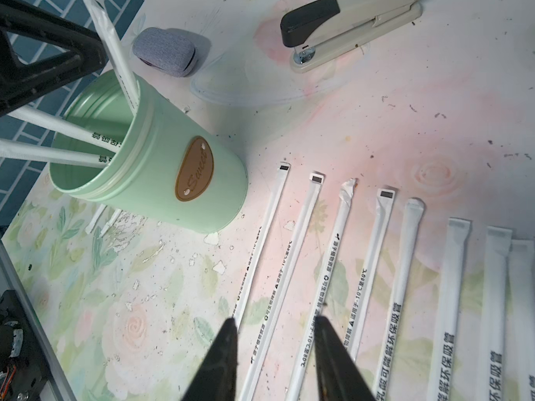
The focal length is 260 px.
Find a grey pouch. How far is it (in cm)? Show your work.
Position in the image: (162, 48)
Opposite edges: (157, 68), (173, 33)
Span in the image = sqrt((173 - 157)**2 + (68 - 33)**2) = 38 px
True span ~ 6.2 cm
Depth = focal length * true span / span in the image = 260 * 6.2 / 38 = 42.4 cm
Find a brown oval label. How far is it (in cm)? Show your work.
Position in the image: (196, 171)
Opposite edges: (185, 201), (207, 142)
Span in the image = sqrt((207 - 185)**2 + (201 - 142)**2) = 63 px
True span ~ 5.6 cm
Depth = focal length * true span / span in the image = 260 * 5.6 / 63 = 23.1 cm
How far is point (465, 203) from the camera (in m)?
0.220
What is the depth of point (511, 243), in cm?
19.9
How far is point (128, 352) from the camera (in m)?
0.316
